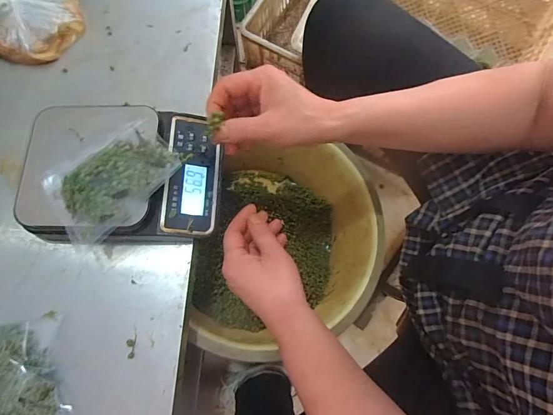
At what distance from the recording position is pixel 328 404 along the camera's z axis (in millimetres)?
298

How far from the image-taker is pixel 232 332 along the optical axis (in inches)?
19.97

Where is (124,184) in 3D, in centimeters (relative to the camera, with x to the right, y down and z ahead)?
(-15.3, -2.3, 35.4)

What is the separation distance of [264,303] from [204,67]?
33.1 cm

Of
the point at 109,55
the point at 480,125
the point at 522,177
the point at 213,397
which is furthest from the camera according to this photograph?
the point at 213,397

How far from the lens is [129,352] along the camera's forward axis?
1.247 feet

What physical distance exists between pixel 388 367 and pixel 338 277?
15.3cm

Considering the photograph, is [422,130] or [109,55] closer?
[422,130]

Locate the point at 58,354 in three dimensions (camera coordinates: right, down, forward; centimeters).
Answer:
(-23.5, 15.9, 38.2)

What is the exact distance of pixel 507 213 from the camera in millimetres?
351

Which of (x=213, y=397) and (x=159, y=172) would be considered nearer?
(x=159, y=172)

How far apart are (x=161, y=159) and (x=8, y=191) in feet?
0.757

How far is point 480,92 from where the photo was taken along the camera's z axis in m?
0.332

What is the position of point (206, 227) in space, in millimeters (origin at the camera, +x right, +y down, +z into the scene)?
(-79, 22, 402)

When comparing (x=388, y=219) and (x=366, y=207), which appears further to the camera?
(x=388, y=219)

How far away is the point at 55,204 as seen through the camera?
0.378 meters

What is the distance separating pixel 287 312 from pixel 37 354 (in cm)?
27.5

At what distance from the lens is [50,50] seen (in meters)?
0.489

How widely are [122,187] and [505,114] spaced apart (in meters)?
0.375

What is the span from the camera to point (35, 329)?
0.386 meters

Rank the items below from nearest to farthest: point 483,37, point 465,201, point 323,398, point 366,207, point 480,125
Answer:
point 323,398
point 480,125
point 465,201
point 366,207
point 483,37

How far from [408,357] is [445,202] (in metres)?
0.221

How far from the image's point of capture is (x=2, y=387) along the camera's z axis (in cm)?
34.2
